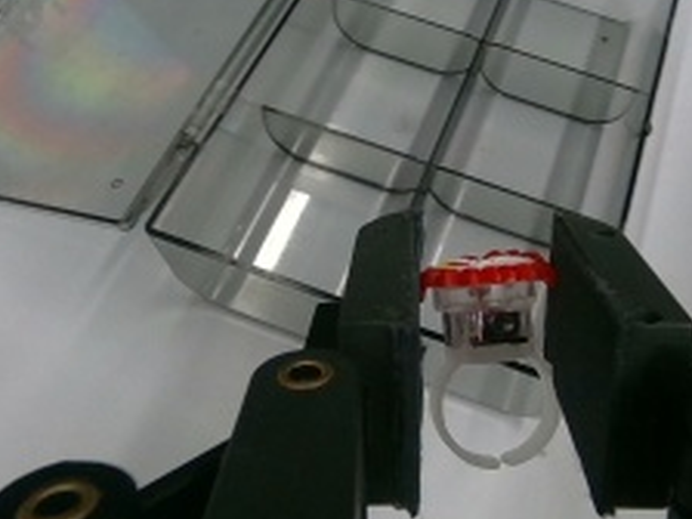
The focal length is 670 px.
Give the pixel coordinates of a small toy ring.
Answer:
[477, 310]

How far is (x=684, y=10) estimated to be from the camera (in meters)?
0.27

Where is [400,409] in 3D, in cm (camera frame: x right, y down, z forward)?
(0.6, 1.7, 7.6)

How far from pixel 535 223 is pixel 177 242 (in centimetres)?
11.2

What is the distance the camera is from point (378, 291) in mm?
81

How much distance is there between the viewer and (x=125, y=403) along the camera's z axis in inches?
8.25

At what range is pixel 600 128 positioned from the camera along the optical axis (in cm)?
24.6

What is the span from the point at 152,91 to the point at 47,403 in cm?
11.6

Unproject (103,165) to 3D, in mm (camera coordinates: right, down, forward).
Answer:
(-84, -33, 244)

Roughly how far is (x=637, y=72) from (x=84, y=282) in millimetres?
217

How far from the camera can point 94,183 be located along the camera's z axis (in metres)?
0.24

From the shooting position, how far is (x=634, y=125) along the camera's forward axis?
21.5 centimetres

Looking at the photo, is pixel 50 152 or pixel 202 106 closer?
pixel 202 106

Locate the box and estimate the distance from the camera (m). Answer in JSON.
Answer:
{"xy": [498, 88], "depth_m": 0.249}

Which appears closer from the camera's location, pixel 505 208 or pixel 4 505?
pixel 4 505

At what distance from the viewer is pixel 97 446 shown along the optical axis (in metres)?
0.20

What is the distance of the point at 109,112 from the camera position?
9.96 inches

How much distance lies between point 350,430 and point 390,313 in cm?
1.7

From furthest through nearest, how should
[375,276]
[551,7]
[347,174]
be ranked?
[551,7], [347,174], [375,276]
